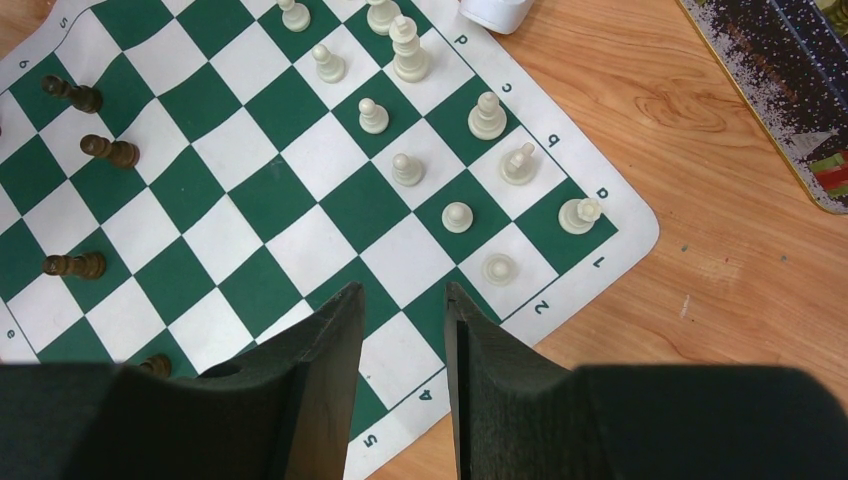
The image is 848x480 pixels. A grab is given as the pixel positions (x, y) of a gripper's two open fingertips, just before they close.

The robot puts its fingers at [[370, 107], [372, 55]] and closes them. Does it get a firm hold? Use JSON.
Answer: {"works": false, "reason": "finger_hits_object"}

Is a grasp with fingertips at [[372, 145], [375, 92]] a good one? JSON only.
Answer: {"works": true}

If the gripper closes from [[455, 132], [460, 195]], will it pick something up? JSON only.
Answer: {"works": false, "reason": "misses"}

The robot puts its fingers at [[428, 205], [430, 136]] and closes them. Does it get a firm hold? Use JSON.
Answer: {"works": false, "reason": "slips"}

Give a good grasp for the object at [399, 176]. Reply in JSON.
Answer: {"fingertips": [[401, 198], [405, 141]]}

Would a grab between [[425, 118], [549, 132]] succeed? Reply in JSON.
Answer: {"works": false, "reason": "blocked"}

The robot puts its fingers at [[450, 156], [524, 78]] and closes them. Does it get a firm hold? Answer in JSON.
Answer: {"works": true}

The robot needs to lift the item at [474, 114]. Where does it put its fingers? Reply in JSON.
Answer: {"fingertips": [[483, 147], [491, 87]]}

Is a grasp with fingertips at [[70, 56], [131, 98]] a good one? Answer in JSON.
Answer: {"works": false, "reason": "slips"}

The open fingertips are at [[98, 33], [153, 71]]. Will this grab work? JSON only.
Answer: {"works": false, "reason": "misses"}

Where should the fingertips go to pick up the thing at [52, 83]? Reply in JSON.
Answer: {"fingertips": [[70, 124], [96, 72]]}

